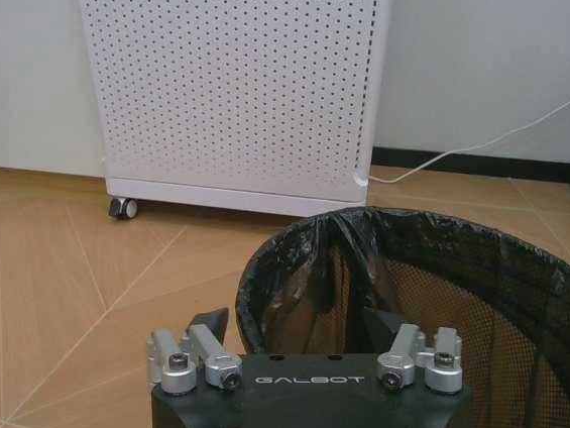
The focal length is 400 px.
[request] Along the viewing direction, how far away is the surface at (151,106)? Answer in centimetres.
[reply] around 75.8 cm
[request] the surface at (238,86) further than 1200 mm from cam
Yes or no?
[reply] no
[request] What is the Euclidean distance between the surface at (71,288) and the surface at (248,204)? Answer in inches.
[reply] around 14.0 in
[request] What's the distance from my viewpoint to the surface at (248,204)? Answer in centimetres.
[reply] around 80.8 cm
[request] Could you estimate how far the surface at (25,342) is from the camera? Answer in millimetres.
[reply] around 549 mm
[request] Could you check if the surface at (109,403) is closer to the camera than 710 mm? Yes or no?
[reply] yes
